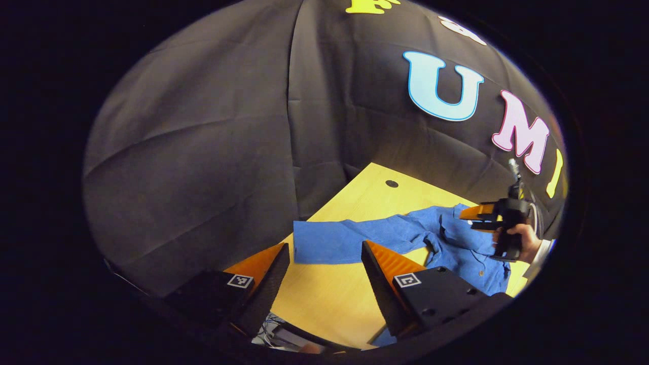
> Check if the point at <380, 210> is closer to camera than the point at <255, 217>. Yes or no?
yes
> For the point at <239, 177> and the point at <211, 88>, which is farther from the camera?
the point at <239, 177>
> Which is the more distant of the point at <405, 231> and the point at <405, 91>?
the point at <405, 91>
